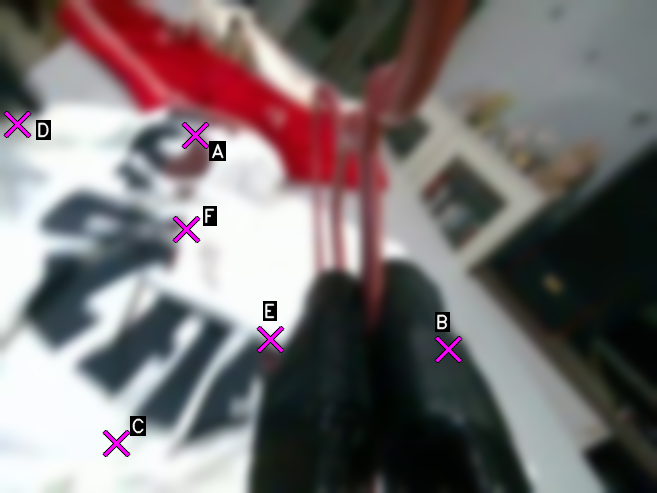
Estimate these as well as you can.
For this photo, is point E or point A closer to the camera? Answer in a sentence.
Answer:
Point E is nearer.
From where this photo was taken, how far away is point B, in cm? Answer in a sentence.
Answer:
It's about 6.4 centimeters away.
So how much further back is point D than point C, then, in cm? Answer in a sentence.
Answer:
Depth difference is 11.2 centimeters.
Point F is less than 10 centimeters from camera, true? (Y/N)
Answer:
N
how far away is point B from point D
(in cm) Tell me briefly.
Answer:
Close to 35.6 centimeters.
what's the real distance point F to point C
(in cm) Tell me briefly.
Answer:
Straight line: 17.4 centimeters.
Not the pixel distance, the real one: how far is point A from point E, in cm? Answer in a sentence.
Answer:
They're about 21.7 centimeters apart.
